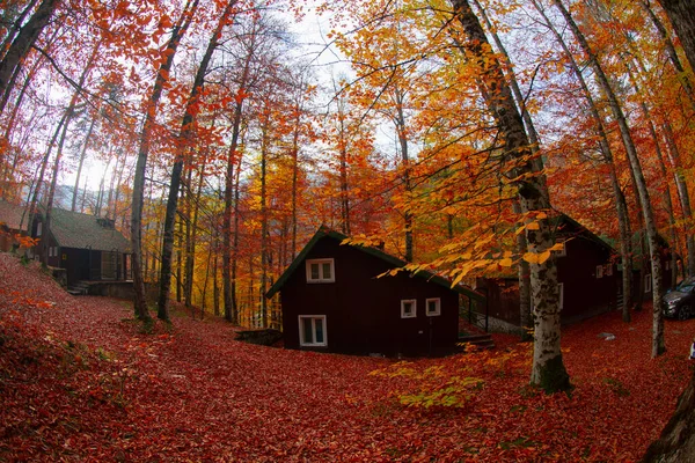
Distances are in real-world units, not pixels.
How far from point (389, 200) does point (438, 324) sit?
1456cm

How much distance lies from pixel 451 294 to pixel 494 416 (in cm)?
1267

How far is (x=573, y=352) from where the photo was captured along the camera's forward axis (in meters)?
16.3

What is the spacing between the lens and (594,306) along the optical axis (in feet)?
86.2

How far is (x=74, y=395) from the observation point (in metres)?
6.19

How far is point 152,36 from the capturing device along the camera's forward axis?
19.7 feet

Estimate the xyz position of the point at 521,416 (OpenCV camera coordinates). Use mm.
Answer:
(2763, 2928, 6230)

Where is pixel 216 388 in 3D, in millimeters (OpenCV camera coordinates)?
(-3067, 3662, 9172)

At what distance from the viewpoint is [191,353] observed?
38.4 ft

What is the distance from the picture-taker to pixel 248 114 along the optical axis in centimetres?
1652

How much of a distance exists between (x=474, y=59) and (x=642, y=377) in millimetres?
7831

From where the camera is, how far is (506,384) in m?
8.02

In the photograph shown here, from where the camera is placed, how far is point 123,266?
1315 inches

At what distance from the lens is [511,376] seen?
888 cm

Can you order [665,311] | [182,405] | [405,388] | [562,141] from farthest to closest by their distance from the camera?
1. [665,311]
2. [562,141]
3. [405,388]
4. [182,405]

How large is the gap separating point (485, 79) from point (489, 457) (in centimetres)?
572

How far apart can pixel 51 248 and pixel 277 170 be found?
1927 centimetres

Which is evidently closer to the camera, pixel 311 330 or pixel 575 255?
pixel 311 330

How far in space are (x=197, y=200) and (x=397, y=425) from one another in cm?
998

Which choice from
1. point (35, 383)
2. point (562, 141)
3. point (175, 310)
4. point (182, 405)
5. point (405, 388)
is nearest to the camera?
point (35, 383)

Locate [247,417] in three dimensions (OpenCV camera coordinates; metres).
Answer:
(-1.94, 3.60, 7.62)

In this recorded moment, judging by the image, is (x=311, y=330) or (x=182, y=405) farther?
(x=311, y=330)

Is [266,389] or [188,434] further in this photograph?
[266,389]
